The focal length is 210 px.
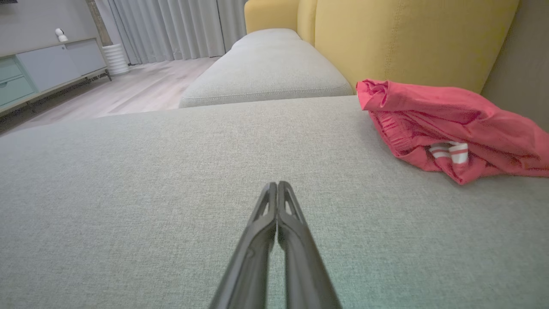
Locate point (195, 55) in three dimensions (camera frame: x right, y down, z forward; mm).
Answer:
(-1337, -1969, 3548)

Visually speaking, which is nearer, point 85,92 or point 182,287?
point 182,287

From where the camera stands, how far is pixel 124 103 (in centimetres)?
180.2

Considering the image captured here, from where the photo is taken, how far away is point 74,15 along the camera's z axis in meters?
2.476

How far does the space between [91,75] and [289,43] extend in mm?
2571

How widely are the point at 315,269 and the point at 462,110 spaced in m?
0.218

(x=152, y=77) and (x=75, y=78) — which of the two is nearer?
(x=75, y=78)

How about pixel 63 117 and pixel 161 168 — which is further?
pixel 63 117

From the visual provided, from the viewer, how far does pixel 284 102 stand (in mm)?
418

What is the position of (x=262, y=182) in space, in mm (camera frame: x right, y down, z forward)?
(-13, 11, 223)

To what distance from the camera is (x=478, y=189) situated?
0.663 ft

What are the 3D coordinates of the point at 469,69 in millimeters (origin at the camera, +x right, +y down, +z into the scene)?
(503, -262, 520)

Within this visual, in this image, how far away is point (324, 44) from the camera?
115.1 centimetres

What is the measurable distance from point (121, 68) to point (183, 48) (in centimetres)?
103.7

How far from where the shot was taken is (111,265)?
168 millimetres

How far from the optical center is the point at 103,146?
12.18 inches

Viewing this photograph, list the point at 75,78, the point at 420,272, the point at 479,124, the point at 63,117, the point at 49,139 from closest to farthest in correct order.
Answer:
the point at 420,272, the point at 479,124, the point at 49,139, the point at 63,117, the point at 75,78

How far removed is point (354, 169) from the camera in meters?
0.231

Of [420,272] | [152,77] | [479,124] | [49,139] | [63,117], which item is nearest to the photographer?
[420,272]

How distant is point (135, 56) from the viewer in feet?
11.568

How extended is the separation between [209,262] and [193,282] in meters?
0.017

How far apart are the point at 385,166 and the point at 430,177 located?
0.145 feet

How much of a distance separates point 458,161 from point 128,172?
359 mm
